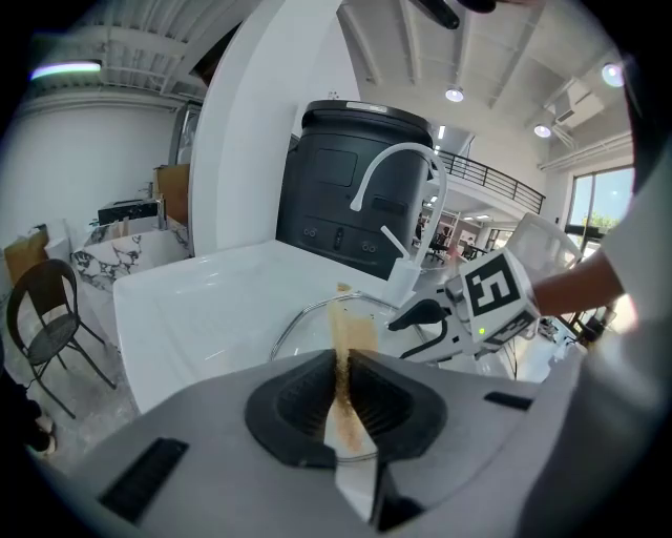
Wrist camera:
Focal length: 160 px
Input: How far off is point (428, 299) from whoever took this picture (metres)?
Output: From the lens, point (428, 299) is about 0.217 m away.
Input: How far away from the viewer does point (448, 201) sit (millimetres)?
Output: The camera is separated from point (448, 201) by 4721 mm.
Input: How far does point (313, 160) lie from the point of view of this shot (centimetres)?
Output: Point (313, 160) is at a depth of 52.3 cm.
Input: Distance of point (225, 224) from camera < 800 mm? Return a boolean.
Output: true
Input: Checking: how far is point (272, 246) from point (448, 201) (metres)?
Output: distance from point (272, 246) to point (448, 201) is roughly 6.408 m
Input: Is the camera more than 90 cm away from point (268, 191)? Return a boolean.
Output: false
